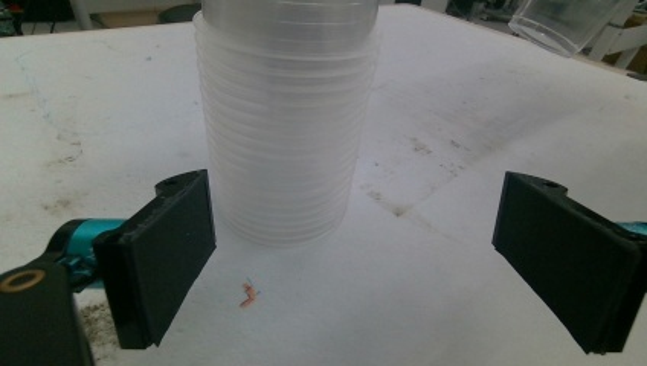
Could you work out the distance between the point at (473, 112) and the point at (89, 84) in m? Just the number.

0.321

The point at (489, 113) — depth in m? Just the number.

0.300

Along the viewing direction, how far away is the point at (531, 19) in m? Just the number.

0.202

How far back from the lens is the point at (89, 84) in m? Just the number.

0.252

